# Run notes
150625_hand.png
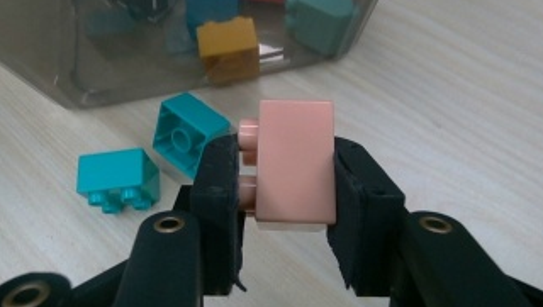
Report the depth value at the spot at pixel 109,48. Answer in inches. About 7 inches.
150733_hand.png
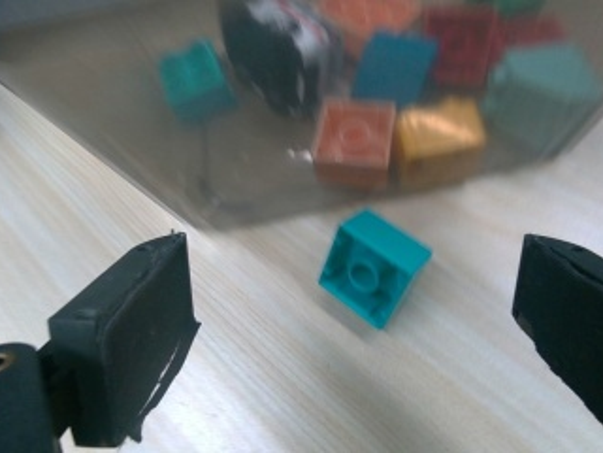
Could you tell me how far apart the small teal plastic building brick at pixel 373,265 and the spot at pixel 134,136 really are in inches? The distance is about 3 inches.
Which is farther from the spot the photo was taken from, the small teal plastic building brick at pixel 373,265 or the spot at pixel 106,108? I think the small teal plastic building brick at pixel 373,265.
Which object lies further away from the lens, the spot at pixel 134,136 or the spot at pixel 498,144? My answer is the spot at pixel 498,144.
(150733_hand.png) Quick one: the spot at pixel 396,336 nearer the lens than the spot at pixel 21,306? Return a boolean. True
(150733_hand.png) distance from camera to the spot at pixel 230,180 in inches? The depth is 6 inches.
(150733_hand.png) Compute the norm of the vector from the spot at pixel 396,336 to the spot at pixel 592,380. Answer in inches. ~4 inches
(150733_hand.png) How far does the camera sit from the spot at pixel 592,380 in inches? Approximately 3 inches.
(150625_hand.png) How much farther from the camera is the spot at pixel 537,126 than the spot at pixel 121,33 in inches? The gap is 2 inches.
